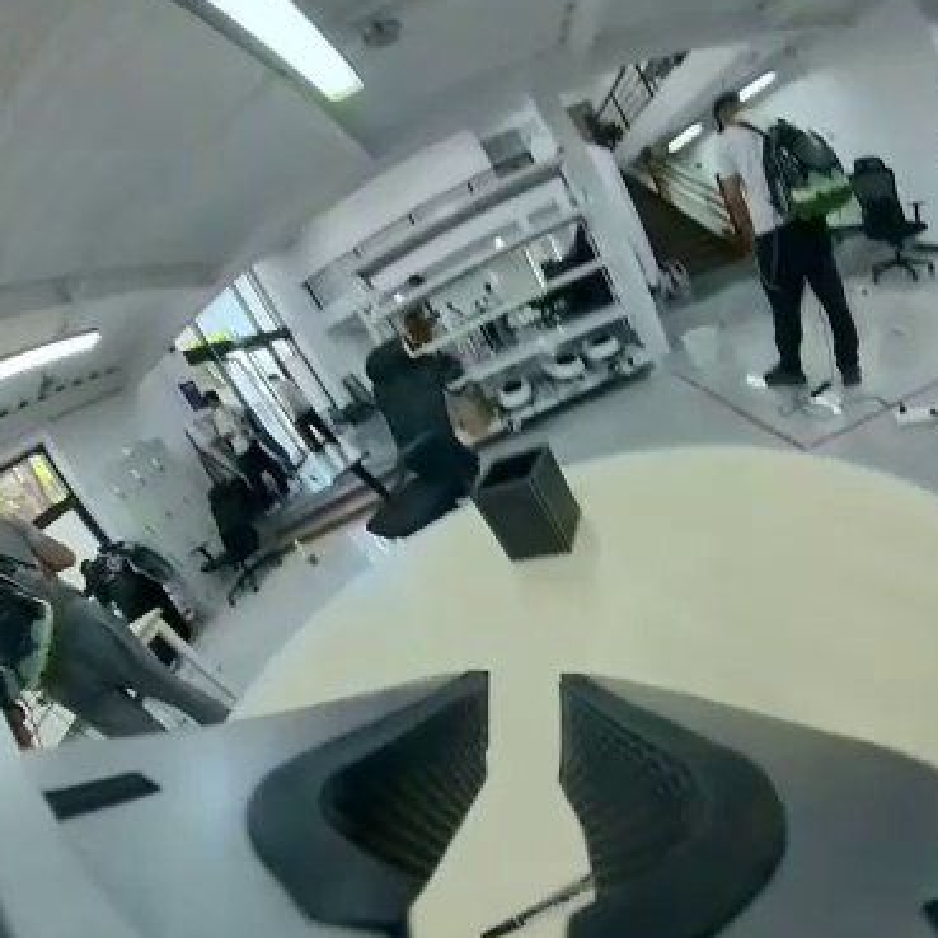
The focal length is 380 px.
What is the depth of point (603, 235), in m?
2.862
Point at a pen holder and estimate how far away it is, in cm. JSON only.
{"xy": [527, 504], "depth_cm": 45.0}
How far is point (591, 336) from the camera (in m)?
3.274
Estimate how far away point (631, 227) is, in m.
4.163
